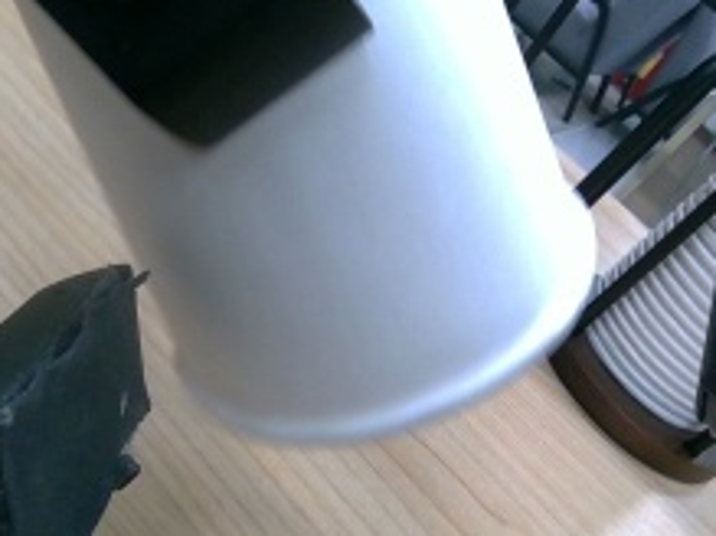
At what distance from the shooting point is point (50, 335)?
0.072 m

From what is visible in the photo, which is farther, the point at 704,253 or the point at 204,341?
the point at 704,253

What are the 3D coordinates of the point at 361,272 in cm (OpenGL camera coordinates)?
(0.0, -0.1, -9.3)

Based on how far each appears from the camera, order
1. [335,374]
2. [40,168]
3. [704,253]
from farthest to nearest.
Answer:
[704,253] → [40,168] → [335,374]

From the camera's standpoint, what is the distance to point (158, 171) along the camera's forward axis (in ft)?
0.292

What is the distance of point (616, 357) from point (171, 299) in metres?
0.222

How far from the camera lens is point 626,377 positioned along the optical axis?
11.08 inches

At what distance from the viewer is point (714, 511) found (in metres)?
0.278

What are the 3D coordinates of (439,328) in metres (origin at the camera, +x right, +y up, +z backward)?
(0.011, -0.008, -0.098)

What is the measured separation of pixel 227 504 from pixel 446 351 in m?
0.087

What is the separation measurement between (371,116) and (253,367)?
1.63 inches

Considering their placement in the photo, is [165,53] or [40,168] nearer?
[165,53]

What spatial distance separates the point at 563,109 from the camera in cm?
324.6

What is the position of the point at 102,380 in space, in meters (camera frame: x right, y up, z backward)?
(-0.029, -0.013, -0.080)

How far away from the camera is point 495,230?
9.7 centimetres

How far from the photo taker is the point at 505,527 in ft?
0.681

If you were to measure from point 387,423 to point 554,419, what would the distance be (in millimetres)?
178

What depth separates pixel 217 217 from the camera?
90 mm

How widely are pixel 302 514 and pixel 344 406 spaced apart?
0.082 metres

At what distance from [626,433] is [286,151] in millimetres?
230

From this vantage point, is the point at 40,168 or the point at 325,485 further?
the point at 40,168

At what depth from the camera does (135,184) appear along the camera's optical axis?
93 millimetres

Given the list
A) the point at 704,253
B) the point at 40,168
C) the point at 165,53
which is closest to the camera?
the point at 165,53
